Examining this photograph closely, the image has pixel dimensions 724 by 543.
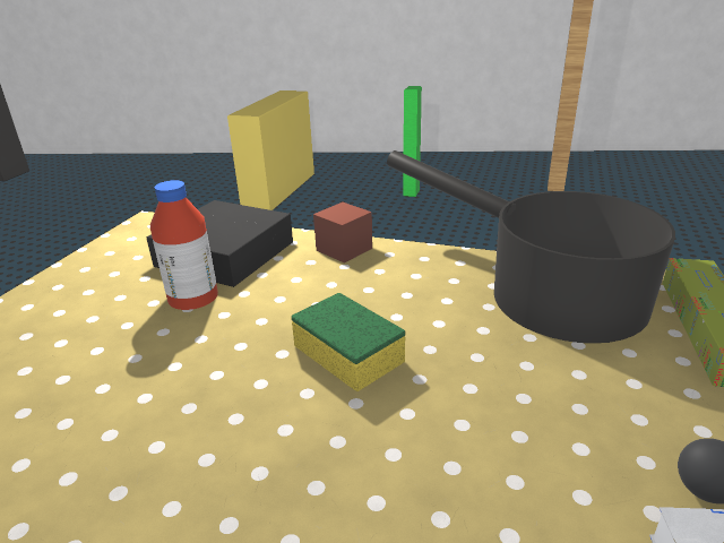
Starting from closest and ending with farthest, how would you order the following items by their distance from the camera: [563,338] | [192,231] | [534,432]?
[534,432] < [563,338] < [192,231]

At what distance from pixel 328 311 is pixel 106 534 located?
258 mm

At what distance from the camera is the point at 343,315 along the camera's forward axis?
536 mm

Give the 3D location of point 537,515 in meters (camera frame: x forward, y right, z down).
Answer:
(0.381, 0.121, 0.168)

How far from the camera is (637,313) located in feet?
1.77

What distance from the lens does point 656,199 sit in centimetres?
240.5

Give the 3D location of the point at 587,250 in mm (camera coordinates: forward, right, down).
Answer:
(666, 271, -25)

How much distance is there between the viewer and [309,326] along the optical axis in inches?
20.53

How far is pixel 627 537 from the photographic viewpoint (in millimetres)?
364

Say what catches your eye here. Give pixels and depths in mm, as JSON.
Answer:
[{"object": "sponge", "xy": [348, 339], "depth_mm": 501}, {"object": "bottle", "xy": [182, 249], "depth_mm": 587}, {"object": "block", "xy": [343, 231], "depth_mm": 686}, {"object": "pot", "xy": [563, 279], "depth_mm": 520}]

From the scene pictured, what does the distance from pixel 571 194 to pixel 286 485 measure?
17.86 inches

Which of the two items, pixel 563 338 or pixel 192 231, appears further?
pixel 192 231

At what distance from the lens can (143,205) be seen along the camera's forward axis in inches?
99.76

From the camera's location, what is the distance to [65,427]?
0.47m

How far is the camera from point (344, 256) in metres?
0.70

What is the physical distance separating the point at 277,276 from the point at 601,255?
1.280 ft

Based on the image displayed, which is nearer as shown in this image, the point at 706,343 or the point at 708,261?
the point at 706,343

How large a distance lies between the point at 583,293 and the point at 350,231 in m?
0.29
